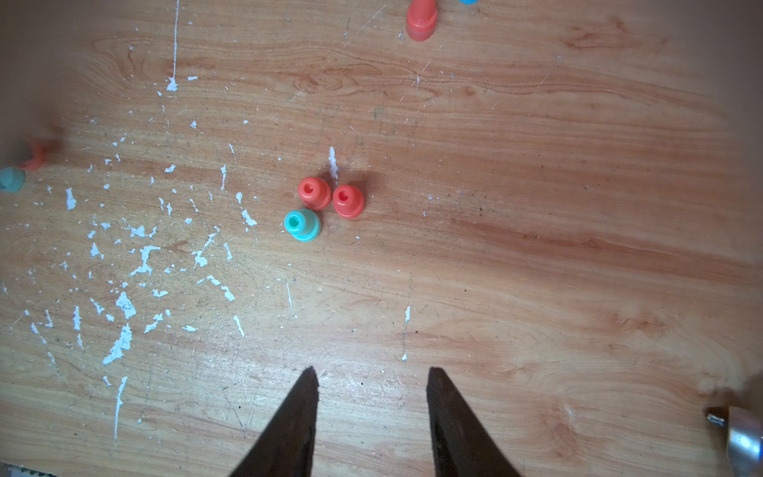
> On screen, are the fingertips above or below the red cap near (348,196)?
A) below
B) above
A) below
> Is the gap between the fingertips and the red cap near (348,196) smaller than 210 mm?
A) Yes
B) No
A) Yes
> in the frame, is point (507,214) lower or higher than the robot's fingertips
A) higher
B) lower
A) higher
